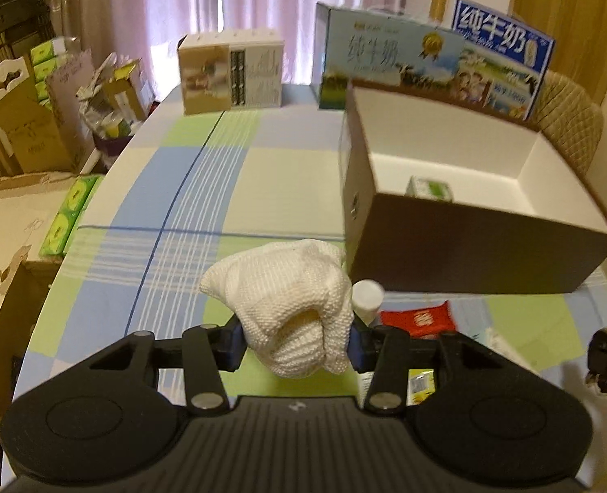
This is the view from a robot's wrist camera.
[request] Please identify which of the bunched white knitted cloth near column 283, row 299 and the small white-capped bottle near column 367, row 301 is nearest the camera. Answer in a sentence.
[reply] Of the bunched white knitted cloth near column 283, row 299 and the small white-capped bottle near column 367, row 301, nearest the camera position is the bunched white knitted cloth.
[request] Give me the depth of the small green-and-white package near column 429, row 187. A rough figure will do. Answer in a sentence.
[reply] Seen from the camera, the small green-and-white package near column 429, row 187 lies at a depth of 36 cm.
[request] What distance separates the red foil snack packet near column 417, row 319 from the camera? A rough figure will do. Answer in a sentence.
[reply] The range from the camera to the red foil snack packet near column 417, row 319 is 25 cm.
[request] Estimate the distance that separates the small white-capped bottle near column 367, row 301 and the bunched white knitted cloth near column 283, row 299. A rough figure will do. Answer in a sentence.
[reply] The small white-capped bottle near column 367, row 301 and the bunched white knitted cloth near column 283, row 299 are 13 cm apart.
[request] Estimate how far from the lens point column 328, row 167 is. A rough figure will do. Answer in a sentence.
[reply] Seen from the camera, point column 328, row 167 lies at a depth of 42 cm.
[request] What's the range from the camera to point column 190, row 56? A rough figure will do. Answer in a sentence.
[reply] Measured from the camera, point column 190, row 56 is 41 cm away.
